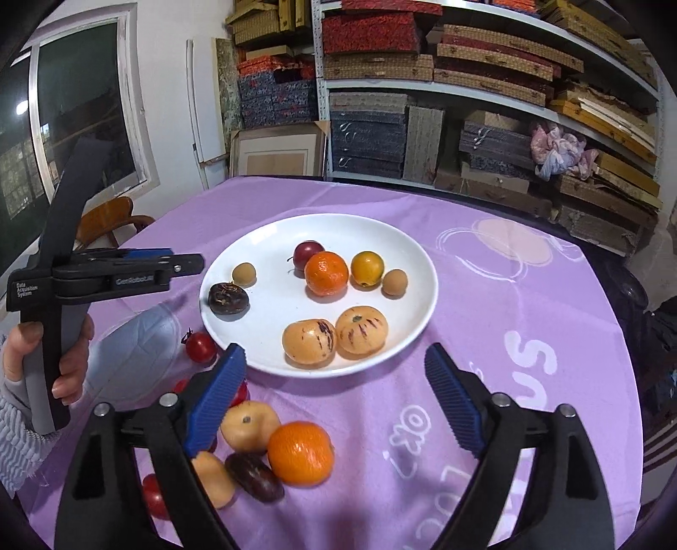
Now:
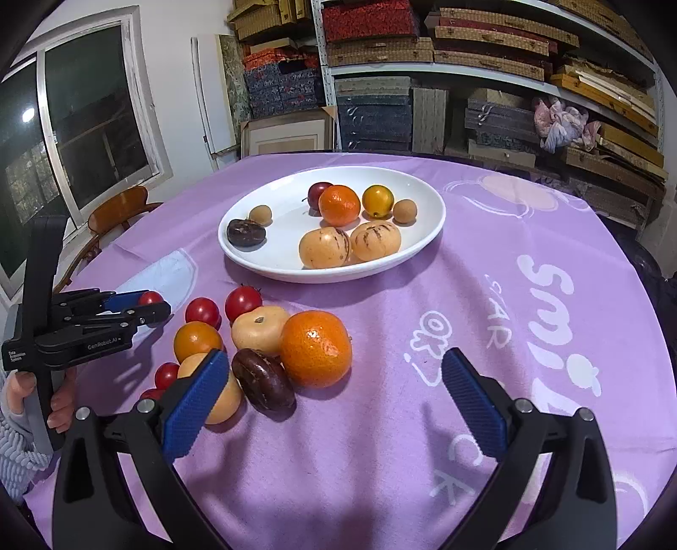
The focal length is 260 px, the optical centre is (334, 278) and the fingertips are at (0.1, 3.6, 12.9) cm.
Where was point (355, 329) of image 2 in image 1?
[337, 423]
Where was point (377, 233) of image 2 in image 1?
[362, 332]
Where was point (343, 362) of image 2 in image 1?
[326, 470]
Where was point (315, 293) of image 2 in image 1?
[299, 381]
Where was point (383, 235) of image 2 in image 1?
[369, 334]
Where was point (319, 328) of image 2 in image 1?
[305, 444]
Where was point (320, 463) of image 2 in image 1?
[306, 540]
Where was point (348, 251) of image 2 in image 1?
[332, 347]
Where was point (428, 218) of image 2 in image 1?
[419, 298]
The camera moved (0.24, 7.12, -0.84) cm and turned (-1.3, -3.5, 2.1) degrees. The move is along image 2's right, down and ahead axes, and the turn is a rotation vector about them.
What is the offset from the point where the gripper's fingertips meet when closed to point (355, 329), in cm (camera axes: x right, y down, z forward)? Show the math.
Match in image 1: (337, 423)
Lens distortion: too large to triangulate
Depth ≈ 19.2 cm
Right of the camera = (x − centre x) × depth ÷ focal length = (355 − 334) × 19.2 ÷ 260 = 1.6 cm
Down from the camera = (y − centre y) × depth ÷ focal length = (329 − 278) × 19.2 ÷ 260 = 3.8 cm
Offset = (right, down, depth) − fingertips = (1.6, 3.8, 19.2) − (0.1, 3.6, 12.9) = (1.5, 0.2, 6.3) cm
Would closing now pinch that exact spot? no
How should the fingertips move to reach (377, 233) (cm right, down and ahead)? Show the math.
Match in image 1: (362, 332)
Lens distortion: small
Without the rotation = (362, 332) rotated by (1.3, 3.5, -2.1) degrees = (380, 325)
Parallax in y = 325 − 233 = 92 px
Pixels from centre = 325 − 278 = 47 px
Depth = (focal length × move down − pixels from centre × move ahead) ÷ parallax = (260 × 7.12 − 47 × (-0.84)) ÷ 92 = (1851.2 − (-39.48)) ÷ 92 = 1890.68 ÷ 92 = 20.6 cm
Right of the camera = (x − centre x) × depth ÷ focal length = (377 − 334) × 20.6 ÷ 260 = 3.4 cm
Down from the camera = (y − centre y) × depth ÷ focal length = (233 − 278) × 20.6 ÷ 260 = -3.6 cm
Offset = (right, down, depth) − fingertips = (3.4, -3.6, 20.6) − (0.1, 3.6, 12.9) = (3.3, -7.2, 7.7) cm
Would closing now pinch that exact spot? no
